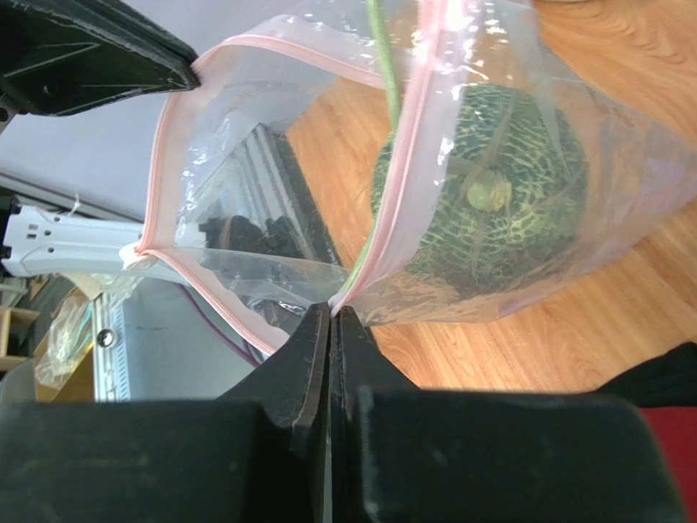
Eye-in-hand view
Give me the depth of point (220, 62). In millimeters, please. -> About 180 mm.
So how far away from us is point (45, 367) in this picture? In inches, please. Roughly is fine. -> About 43 in.
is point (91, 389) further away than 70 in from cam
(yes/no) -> No.
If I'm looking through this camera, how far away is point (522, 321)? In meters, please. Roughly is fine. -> About 0.44 m.
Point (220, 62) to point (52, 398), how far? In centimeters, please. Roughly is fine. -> About 119 cm.
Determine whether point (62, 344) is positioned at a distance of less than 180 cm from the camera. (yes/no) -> Yes.
